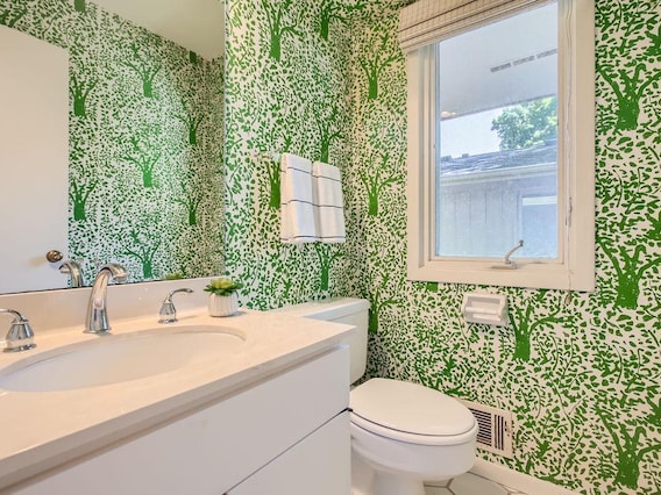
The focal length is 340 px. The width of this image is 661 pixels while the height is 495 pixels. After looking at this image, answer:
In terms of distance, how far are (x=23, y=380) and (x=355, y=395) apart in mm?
995

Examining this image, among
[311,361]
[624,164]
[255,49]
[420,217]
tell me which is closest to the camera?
[311,361]

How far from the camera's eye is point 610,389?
1180 mm

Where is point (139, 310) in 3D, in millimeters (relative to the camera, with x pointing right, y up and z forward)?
(-571, -190, 1036)

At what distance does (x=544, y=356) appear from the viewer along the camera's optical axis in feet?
4.30

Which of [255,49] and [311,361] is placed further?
[255,49]

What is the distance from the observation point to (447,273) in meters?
1.53

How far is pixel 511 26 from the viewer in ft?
4.76

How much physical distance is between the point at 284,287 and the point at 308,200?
1.31ft

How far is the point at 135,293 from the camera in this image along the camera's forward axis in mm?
1032

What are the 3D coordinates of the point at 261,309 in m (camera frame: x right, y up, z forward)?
(-0.28, -0.26, 1.41)

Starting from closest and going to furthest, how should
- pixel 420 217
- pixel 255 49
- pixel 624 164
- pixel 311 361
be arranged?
1. pixel 311 361
2. pixel 624 164
3. pixel 255 49
4. pixel 420 217

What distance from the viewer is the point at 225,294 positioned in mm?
1085

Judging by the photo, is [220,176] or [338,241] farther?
[338,241]

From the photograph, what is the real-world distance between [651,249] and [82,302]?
1.76 metres

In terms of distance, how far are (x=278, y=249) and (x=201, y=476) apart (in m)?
1.00

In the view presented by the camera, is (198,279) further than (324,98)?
No

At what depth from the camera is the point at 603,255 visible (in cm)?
119

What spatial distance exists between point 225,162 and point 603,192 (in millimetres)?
1384

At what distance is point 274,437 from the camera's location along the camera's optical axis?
0.67 metres

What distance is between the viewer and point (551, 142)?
1.35 m

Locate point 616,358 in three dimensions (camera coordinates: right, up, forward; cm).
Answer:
(101, -39, 117)

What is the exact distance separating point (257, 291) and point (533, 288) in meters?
1.11
